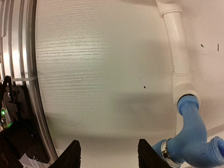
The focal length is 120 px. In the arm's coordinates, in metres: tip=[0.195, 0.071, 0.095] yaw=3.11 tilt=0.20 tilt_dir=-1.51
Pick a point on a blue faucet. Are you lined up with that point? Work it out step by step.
Blue faucet: at (190, 136)
Spot straight below the gripper: (112, 99)
Error right in the image ≈ 0.063 m
Error up in the image ≈ 0.014 m, after correcting for the viewing angle (in raw pixels, the point is below the landing spot)
Image right, in the arm's axes = (cos(yaw), sin(yaw)) = (cos(3.11), sin(3.11)) = (-1.000, 0.032)
Image up, in the arm's axes = (-sin(yaw), cos(yaw)) = (-0.032, -1.000)
Move = error right × image right + error up × image up = 0.063 × (-1.000, 0.032) + 0.014 × (-0.032, -1.000) = (-0.063, -0.012) m
New position = tip + move = (0.195, 0.071) + (-0.063, -0.012) = (0.132, 0.059) m
Distance to move = √((-0.063)² + (-0.012)²) = 0.064 m
Lined up (within 0.02 m)? 0.064 ≥ 0.02, so no
